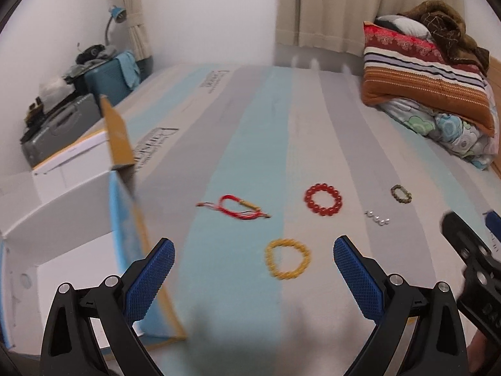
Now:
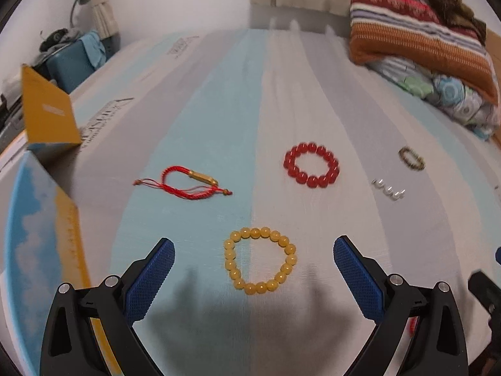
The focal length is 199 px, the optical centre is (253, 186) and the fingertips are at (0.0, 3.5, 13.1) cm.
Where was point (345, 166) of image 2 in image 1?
[346, 201]
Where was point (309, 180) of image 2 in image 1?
[321, 211]
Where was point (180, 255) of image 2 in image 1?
[235, 256]
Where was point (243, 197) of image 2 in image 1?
[277, 220]
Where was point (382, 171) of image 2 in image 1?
[375, 204]
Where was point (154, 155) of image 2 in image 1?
[210, 184]
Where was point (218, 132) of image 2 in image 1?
[257, 171]
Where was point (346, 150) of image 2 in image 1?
[349, 188]
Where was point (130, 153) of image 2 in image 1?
[188, 181]
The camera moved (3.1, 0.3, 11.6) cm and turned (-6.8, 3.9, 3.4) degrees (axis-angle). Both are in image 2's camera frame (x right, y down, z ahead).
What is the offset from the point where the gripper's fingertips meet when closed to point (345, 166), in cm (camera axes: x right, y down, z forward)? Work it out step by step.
Same point in image 1: (346, 201)
Lens distortion: too large to triangulate
Depth by eye: about 25.1 cm
Right of the camera: about 12.6 cm
Down from the camera: about -2.8 cm
From the fingertips = (right, down, depth) - fingertips = (12.6, -2.8, 25.1) - (0.0, 3.5, 13.1) = (12.6, -6.3, 12.0) cm
Would closing now pinch that exact spot? no
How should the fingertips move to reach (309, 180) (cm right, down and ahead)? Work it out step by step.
Same point in image 1: (321, 211)
Lens distortion: small
With the camera's turn undone = (321, 211) rotated by (6.8, -3.9, -3.4) degrees = (306, 183)
Shift in x = 306 - 309 = -3 px, too small to triangulate
Depth by eye: about 22.7 cm
Right of the camera: about 6.6 cm
Down from the camera: about -0.7 cm
From the fingertips = (right, down, depth) - fingertips = (6.6, -0.7, 22.7) - (0.0, 3.5, 13.1) = (6.6, -4.2, 9.6) cm
Would closing now pinch that exact spot? no
